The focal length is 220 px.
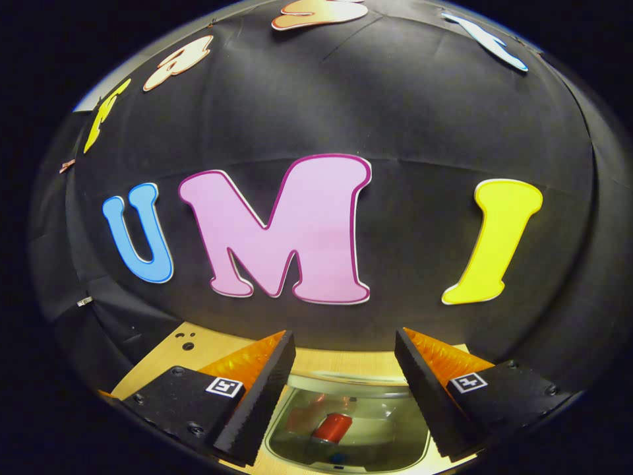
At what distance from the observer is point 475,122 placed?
20.8 cm

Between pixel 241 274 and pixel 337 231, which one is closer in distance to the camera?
pixel 337 231

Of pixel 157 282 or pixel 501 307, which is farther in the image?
pixel 157 282

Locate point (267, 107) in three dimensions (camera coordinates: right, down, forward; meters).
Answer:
(-0.081, -0.224, 0.263)

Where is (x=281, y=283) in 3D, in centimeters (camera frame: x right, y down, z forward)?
(-6.7, 9.8, 39.7)

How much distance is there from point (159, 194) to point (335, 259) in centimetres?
39.9

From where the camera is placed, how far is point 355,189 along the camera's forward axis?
291 millimetres

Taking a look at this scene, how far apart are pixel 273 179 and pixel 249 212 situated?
7.4 centimetres

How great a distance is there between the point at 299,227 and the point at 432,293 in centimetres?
28.0

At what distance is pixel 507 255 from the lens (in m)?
0.274

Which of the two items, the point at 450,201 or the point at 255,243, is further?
the point at 255,243

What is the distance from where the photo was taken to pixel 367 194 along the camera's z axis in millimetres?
291

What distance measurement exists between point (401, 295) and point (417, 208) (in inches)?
7.35

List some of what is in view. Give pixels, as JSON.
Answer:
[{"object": "bin", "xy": [347, 379]}, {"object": "red pop can", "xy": [331, 427]}]

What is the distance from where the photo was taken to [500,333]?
386 millimetres

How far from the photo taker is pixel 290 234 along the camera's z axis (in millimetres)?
342

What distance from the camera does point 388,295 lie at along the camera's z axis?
36.7 cm

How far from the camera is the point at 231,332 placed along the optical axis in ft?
1.982
